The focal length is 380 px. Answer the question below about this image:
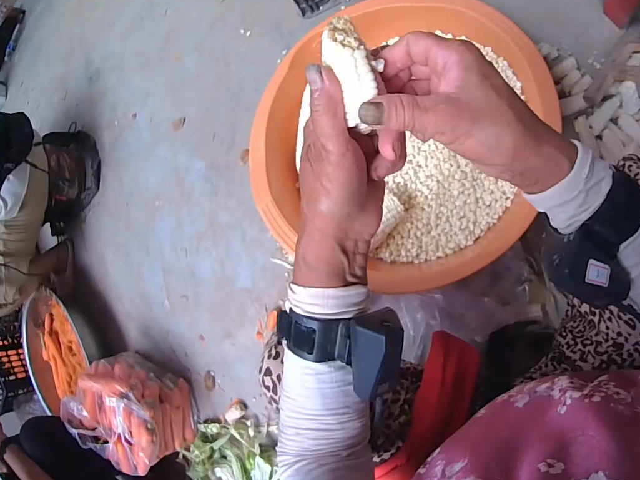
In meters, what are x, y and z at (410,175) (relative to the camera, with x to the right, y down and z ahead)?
(0.158, -0.113, 0.658)

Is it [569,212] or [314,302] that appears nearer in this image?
[569,212]

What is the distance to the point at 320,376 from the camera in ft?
0.922

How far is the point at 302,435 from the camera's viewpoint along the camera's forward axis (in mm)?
288

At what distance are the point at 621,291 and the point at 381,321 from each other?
0.169 metres

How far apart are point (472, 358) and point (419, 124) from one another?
0.437 m

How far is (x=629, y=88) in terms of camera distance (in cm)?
50.7

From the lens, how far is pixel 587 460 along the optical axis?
6.61 inches

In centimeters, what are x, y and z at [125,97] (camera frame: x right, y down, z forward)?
(-65.2, -42.4, 106.1)

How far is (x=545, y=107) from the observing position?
0.475 metres

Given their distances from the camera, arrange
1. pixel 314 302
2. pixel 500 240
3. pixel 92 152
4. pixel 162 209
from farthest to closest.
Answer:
pixel 92 152, pixel 162 209, pixel 500 240, pixel 314 302

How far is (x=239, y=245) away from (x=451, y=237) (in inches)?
19.32

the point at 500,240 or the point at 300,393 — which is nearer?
the point at 300,393

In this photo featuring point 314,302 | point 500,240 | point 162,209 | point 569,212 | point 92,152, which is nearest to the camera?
point 569,212

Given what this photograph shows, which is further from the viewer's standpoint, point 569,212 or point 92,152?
point 92,152

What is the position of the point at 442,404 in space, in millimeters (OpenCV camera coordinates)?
(130, 192, 394)

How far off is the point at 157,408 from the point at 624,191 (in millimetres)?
976

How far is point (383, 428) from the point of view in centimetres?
35.4

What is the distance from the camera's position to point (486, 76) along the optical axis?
0.640 ft

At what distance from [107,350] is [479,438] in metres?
1.122

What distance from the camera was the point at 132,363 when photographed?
0.897 m

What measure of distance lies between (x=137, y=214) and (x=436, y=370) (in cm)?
90.5

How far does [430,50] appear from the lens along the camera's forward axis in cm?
21.0
